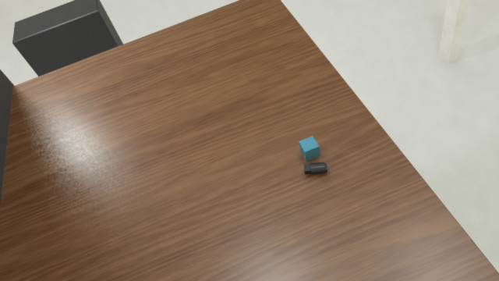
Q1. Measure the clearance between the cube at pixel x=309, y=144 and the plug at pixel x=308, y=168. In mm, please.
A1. 17 mm

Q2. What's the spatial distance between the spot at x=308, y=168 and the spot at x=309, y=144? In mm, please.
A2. 49 mm

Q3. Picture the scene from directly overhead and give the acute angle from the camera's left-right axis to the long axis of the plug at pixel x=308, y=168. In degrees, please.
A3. 3°

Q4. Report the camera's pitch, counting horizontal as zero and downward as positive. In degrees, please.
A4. 48°

